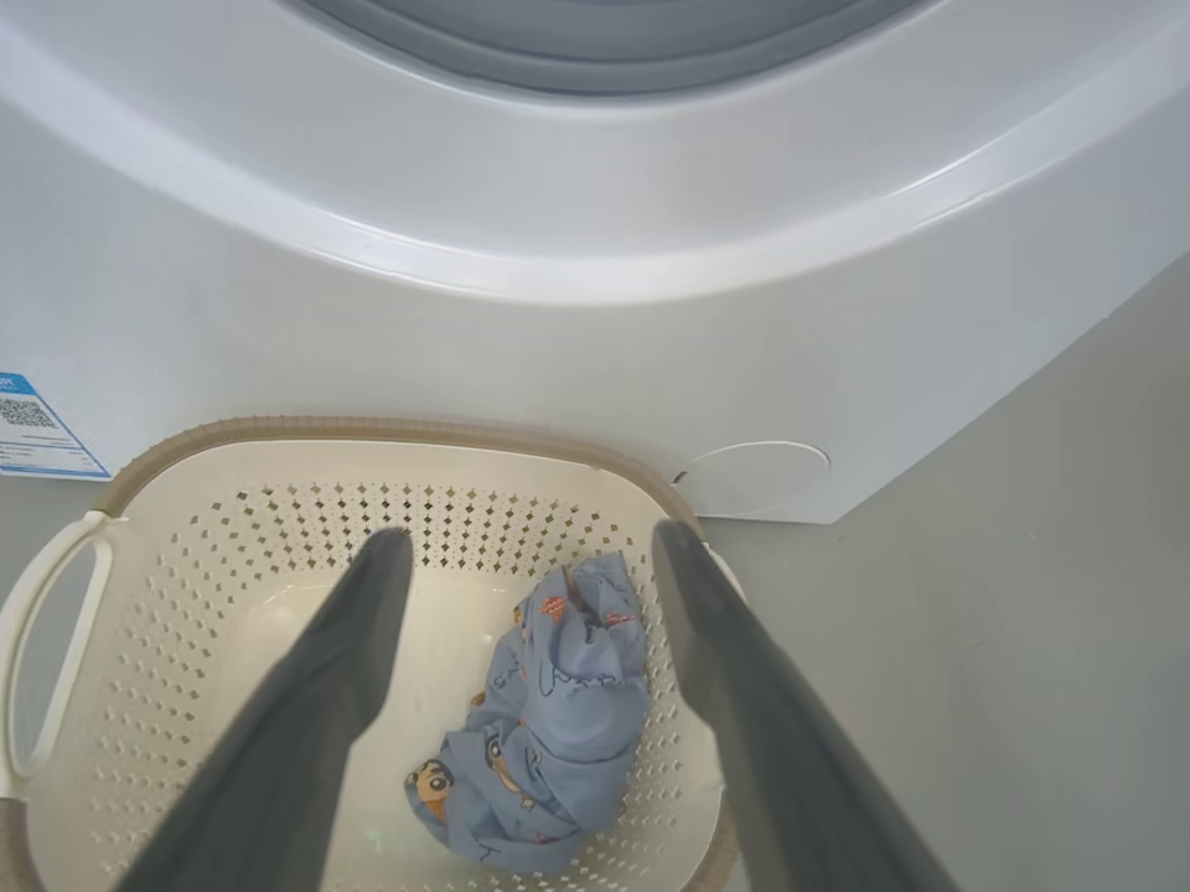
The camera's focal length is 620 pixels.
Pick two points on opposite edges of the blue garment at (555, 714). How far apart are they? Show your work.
Actual size ~ 9.2 cm
Edges: (487, 671), (632, 762)
Size in the image = sqrt((632 - 487)**2 + (762 - 671)**2) = 171 px
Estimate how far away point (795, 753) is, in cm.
6.8
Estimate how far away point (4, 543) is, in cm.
36.9
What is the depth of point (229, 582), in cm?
35.2
